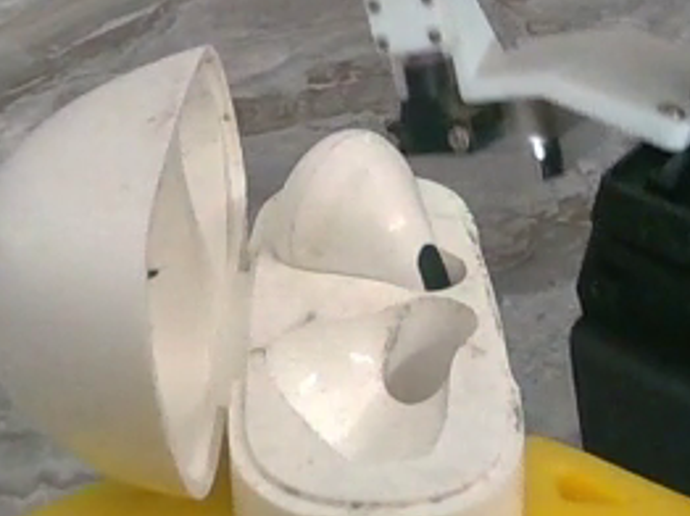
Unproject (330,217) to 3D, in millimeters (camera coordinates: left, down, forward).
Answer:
(1, -4, 87)

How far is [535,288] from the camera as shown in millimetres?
371

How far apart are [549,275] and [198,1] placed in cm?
23.3

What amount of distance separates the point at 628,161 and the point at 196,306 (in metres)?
0.144

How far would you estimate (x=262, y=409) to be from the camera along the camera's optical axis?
7.2 cm

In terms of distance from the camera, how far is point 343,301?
3.28 inches

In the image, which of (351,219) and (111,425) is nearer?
(111,425)

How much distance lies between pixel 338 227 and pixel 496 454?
0.026 meters

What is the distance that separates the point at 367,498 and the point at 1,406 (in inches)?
11.55

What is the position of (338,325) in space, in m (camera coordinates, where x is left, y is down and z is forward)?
(0.000, 0.005, 0.081)

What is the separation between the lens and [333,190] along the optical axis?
0.286 feet

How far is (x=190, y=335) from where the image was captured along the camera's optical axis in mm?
71

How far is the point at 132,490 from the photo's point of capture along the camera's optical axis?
79mm

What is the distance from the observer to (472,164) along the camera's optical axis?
418 mm

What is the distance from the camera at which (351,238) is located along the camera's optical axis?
0.284 ft

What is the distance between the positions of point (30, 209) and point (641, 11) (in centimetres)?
47.8

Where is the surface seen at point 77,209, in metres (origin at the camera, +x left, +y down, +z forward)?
(0.017, -0.003, 0.066)

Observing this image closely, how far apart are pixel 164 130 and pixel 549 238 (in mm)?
328

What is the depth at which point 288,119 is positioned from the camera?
438mm
